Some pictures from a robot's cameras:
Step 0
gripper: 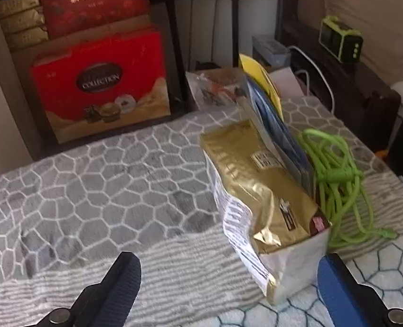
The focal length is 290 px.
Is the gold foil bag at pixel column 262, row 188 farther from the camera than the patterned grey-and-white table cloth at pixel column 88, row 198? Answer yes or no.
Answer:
No.
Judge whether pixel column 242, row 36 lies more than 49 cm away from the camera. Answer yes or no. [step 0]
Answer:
Yes.
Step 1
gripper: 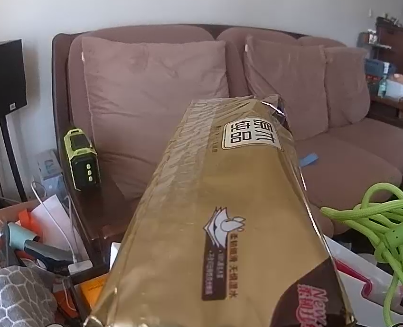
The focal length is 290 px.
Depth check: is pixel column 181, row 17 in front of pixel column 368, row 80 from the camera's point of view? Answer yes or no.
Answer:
Yes.
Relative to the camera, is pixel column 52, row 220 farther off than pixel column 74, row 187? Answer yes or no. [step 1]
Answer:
Yes.
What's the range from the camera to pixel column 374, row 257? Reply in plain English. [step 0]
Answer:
From the look of it, pixel column 374, row 257 is 23.9 cm from the camera.
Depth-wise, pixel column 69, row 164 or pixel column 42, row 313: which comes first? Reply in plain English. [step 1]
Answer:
Of pixel column 69, row 164 and pixel column 42, row 313, the shallower in depth is pixel column 42, row 313.
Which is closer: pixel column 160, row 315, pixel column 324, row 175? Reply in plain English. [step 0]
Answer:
Comparing pixel column 160, row 315 with pixel column 324, row 175, the nearer to the camera is pixel column 160, row 315.
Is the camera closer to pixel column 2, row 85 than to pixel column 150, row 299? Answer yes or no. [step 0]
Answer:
No.
